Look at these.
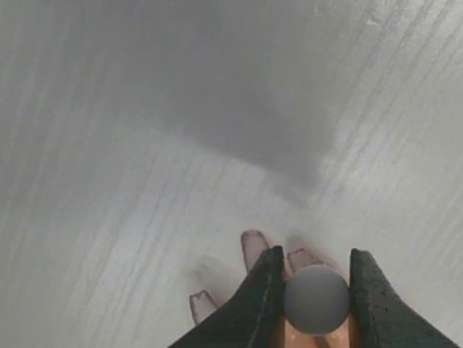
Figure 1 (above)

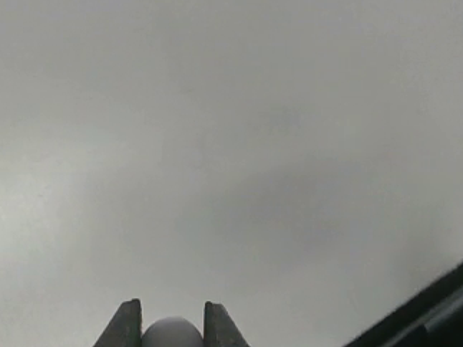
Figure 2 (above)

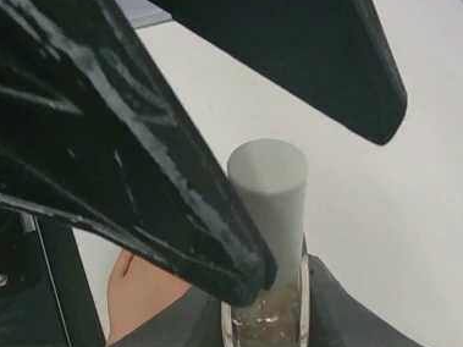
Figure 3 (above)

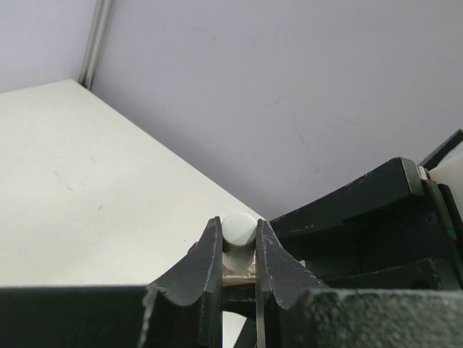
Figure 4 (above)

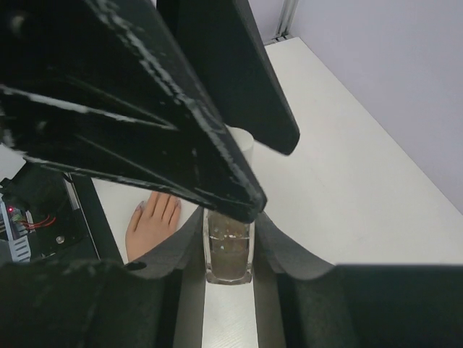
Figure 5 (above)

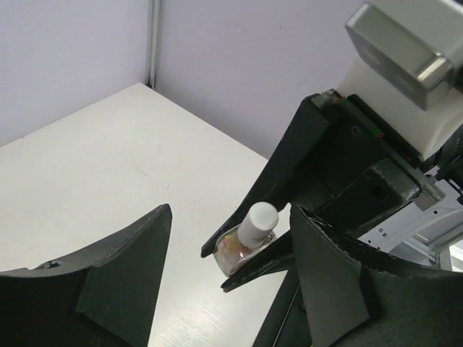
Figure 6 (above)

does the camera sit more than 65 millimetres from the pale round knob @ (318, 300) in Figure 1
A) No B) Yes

B) Yes

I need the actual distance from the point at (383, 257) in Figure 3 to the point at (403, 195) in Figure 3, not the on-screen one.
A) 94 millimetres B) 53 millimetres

A) 94 millimetres

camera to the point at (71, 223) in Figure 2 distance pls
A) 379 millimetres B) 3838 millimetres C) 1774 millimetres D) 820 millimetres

A) 379 millimetres

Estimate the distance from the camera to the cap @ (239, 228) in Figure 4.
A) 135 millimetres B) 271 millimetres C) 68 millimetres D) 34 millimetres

A) 135 millimetres

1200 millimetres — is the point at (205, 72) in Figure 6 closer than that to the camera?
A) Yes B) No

A) Yes

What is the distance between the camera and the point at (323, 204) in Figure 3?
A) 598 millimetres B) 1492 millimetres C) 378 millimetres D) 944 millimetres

A) 598 millimetres

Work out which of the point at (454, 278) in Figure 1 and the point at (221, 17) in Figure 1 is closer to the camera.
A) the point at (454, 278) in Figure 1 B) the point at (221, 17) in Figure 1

B) the point at (221, 17) in Figure 1

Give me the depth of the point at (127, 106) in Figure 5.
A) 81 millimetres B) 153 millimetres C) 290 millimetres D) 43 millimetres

A) 81 millimetres

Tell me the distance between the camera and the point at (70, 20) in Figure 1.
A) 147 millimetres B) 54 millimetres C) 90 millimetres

A) 147 millimetres

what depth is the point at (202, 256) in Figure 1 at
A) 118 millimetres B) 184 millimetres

B) 184 millimetres

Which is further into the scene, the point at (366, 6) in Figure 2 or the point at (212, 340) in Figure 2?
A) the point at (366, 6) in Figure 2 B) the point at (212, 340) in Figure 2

A) the point at (366, 6) in Figure 2

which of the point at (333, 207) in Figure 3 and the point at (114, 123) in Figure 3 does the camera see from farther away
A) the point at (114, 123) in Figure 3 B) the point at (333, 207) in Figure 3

B) the point at (333, 207) in Figure 3

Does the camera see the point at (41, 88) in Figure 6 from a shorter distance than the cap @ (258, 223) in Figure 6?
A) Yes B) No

B) No

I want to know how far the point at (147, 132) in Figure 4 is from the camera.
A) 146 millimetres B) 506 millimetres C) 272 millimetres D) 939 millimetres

D) 939 millimetres

